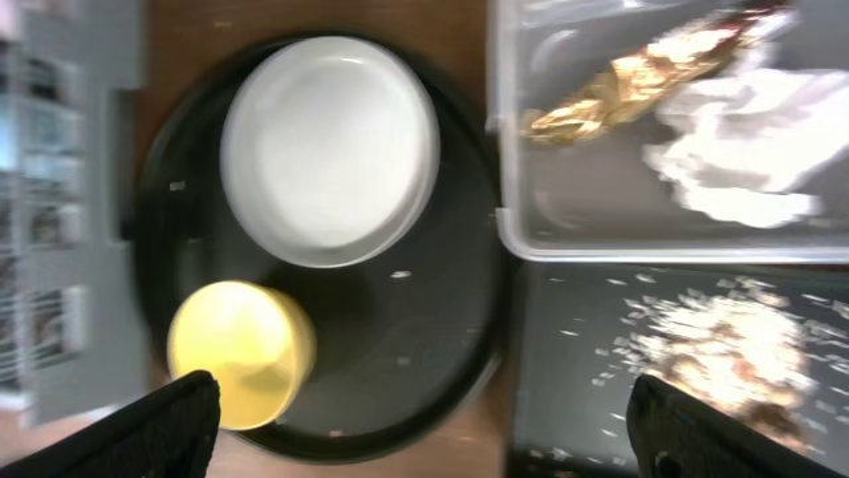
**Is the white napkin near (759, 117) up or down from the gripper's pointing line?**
up

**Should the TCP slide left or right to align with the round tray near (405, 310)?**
left

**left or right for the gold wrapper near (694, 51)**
right

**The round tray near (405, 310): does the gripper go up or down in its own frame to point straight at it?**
down

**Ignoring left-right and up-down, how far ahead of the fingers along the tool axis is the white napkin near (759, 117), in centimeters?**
18.6 cm

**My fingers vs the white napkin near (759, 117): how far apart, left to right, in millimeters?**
right by 197 mm

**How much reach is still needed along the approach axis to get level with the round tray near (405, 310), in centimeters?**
22.9 cm

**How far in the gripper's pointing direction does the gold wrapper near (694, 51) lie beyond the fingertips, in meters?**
0.231 m

